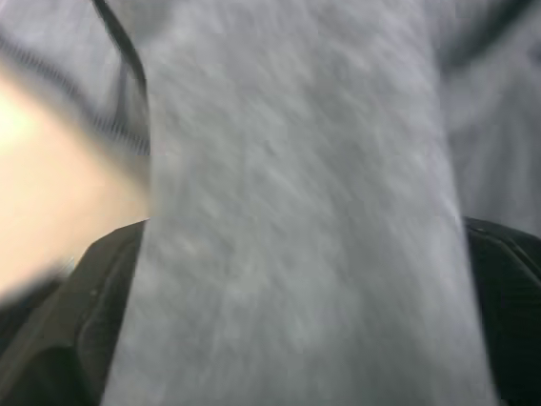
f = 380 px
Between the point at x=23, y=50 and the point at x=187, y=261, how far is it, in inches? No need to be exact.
I'd say 6 in.

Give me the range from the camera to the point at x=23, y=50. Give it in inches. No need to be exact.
That's 6 in.

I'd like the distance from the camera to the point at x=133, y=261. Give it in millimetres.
Close to 64 mm.

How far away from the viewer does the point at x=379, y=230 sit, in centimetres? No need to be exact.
6 cm or so.

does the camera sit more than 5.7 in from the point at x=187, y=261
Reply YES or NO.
NO

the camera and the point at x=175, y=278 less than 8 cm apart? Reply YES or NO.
YES

